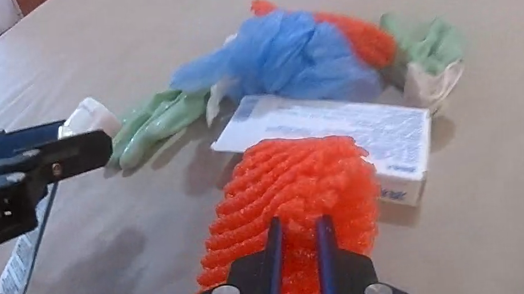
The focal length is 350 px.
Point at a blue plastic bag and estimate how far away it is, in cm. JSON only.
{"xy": [281, 53], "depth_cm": 21.5}
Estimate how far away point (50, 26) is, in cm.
58.8
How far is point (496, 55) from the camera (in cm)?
29.2
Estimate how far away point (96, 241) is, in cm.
20.9
